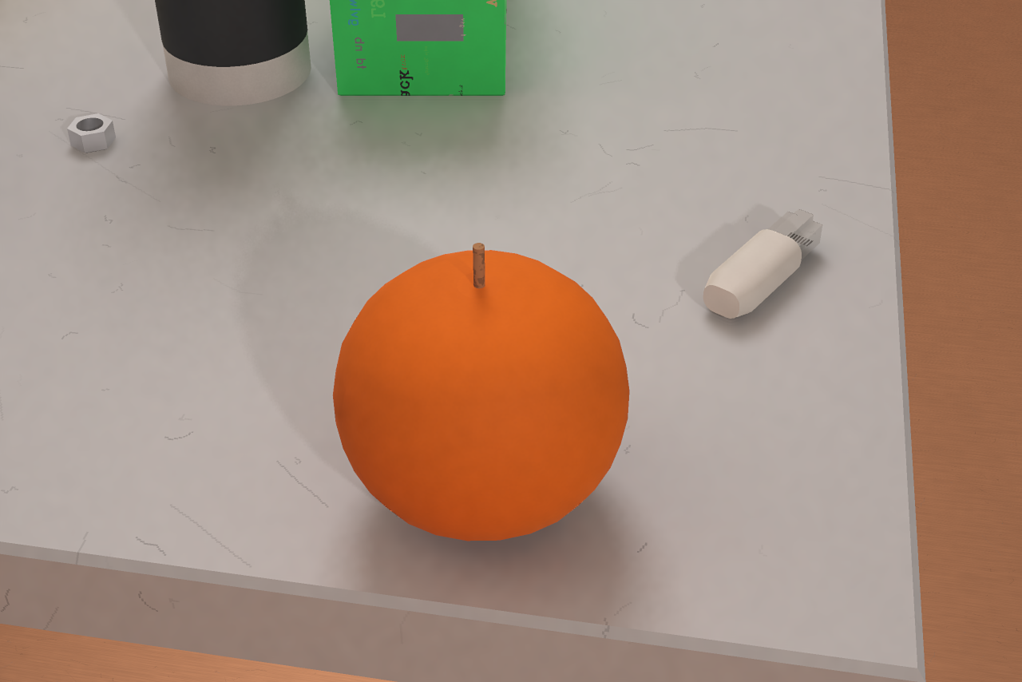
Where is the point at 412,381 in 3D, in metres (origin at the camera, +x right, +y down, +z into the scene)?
(-0.020, 0.008, 0.294)

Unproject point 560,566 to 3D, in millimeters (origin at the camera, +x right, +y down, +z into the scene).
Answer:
(11, 52, 324)

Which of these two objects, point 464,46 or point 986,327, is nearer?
point 464,46

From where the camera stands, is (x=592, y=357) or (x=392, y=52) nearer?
(x=592, y=357)

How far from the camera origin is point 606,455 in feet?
1.016

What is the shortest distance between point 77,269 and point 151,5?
178 millimetres

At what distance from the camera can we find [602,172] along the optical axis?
457mm

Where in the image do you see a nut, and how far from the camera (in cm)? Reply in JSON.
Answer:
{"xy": [91, 132], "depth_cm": 46.4}

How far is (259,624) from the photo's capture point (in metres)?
0.329

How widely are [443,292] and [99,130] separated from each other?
0.210 m

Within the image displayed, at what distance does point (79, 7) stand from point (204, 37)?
0.105 metres

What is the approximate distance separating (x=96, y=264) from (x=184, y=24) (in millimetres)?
103

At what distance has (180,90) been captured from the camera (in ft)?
1.627

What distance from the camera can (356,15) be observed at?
0.477 m

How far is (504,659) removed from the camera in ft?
1.053

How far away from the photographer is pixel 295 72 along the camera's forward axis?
49.7 centimetres

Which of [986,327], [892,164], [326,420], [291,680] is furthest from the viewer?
[986,327]

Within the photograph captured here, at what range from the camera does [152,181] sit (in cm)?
45.3
